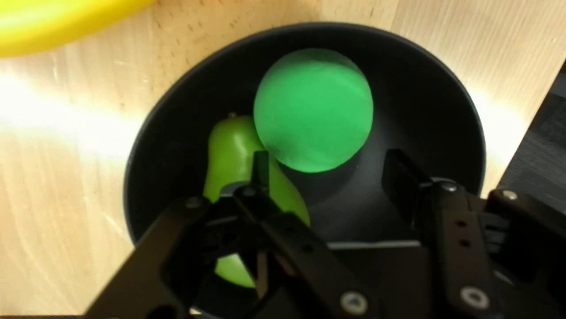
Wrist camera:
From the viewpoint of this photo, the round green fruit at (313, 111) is 14.8 cm away.
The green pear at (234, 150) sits 16.7 cm from the camera.
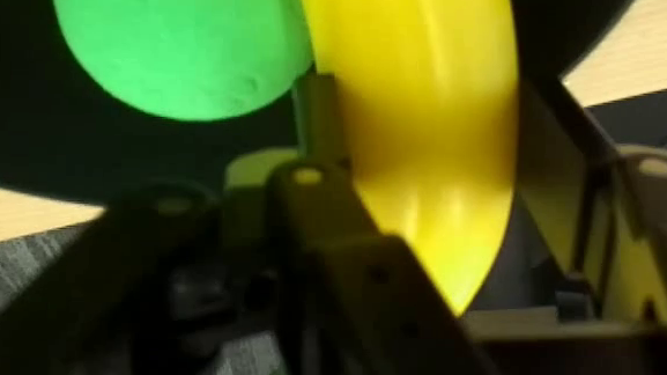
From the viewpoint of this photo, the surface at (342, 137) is 14.3 cm away.
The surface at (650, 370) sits 9.3 cm from the camera.
